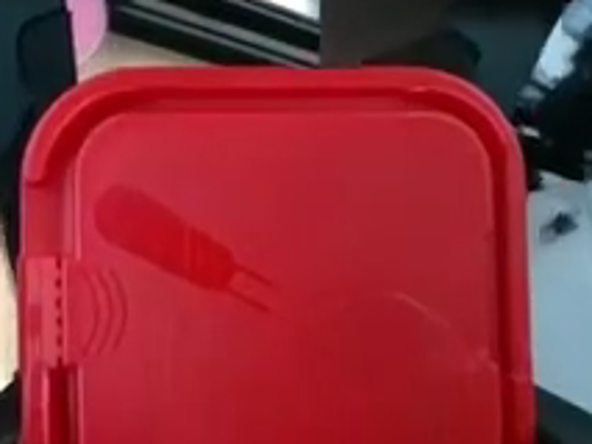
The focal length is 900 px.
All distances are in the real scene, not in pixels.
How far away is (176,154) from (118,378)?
0.067 ft

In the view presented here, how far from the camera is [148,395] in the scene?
0.076 meters

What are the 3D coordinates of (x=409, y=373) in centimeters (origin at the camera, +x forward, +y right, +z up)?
(8.2, 1.0, -1.4)

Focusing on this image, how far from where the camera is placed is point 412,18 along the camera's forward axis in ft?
0.408

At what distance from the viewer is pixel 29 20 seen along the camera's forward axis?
9.6cm

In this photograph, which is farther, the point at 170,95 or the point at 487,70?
the point at 487,70

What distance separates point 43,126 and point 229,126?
0.017 m

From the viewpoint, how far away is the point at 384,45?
0.131 m

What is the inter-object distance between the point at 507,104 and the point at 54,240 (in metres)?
0.068

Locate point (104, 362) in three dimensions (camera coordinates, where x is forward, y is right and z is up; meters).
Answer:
(0.076, -0.017, -0.012)

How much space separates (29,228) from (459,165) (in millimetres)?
40

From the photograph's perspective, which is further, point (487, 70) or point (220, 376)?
point (487, 70)

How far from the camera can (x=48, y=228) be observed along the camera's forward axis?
0.257ft

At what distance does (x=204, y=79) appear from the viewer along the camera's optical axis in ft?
0.267

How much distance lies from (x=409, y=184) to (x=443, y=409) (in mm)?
20

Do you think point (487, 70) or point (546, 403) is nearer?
point (546, 403)

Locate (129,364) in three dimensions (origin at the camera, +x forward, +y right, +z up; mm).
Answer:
(76, -15, -12)

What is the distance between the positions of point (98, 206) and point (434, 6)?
0.060 m

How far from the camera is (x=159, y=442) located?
76 millimetres

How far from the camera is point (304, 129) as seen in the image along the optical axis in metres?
0.082

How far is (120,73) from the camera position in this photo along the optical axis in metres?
0.080
